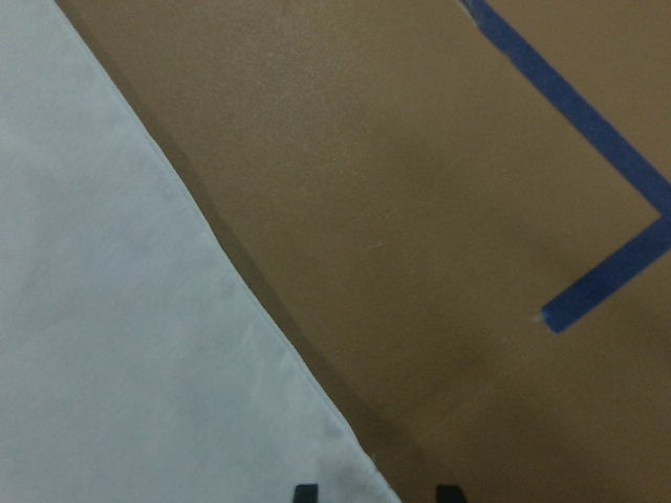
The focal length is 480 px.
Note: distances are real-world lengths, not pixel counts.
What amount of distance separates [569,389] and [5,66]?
26.7cm

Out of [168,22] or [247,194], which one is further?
[168,22]

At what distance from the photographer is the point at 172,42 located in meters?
0.21

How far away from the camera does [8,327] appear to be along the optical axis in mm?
190

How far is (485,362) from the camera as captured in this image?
0.16 metres

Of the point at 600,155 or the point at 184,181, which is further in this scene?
the point at 184,181

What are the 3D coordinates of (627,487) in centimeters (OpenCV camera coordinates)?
(9.0, 7.4, 15.0)

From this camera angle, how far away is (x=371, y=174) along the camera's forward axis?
0.18 metres

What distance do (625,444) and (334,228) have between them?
11.9cm

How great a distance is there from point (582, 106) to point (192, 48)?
0.16 m

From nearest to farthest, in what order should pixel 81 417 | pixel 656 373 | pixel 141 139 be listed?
pixel 656 373 < pixel 81 417 < pixel 141 139

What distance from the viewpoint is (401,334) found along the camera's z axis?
0.17 meters

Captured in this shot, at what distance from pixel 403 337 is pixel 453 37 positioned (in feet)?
0.39

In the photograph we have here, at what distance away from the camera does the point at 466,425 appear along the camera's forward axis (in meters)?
0.16

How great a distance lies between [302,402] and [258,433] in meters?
0.02

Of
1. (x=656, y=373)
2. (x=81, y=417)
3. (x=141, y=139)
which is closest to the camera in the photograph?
(x=656, y=373)

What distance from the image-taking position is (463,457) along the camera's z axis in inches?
6.24

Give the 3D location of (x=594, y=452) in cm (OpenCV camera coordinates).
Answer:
(8.2, 6.4, 15.3)

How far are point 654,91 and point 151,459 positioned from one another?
224 millimetres

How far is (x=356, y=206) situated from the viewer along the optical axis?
7.18 inches

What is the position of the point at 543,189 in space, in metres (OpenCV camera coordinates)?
(0.074, -0.022, 0.174)

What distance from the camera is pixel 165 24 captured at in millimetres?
213
